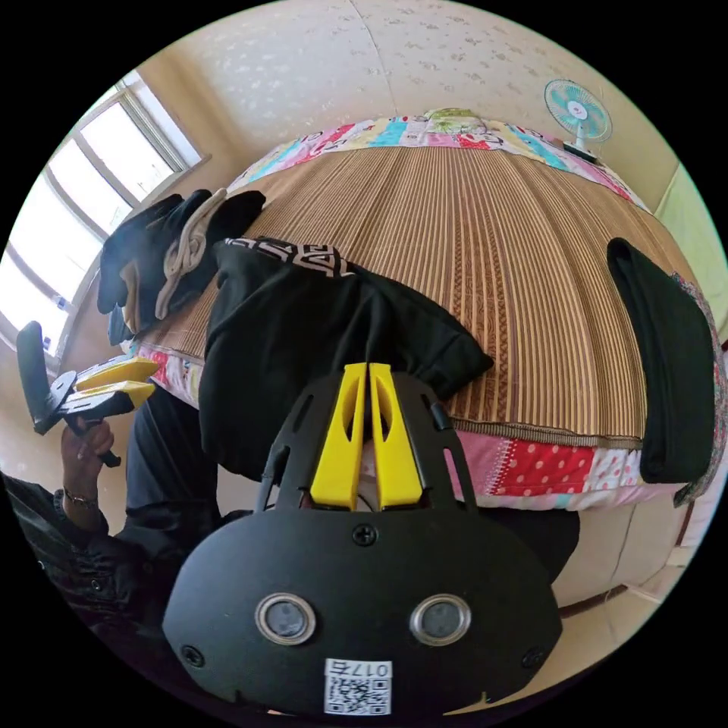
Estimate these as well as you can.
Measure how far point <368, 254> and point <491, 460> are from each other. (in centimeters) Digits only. 27.8
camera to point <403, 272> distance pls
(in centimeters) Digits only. 23.7
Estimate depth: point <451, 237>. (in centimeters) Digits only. 24.2
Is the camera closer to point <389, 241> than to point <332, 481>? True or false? False
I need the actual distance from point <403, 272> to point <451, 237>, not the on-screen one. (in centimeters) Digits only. 9.6
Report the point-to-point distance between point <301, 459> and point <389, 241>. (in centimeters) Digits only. 29.7
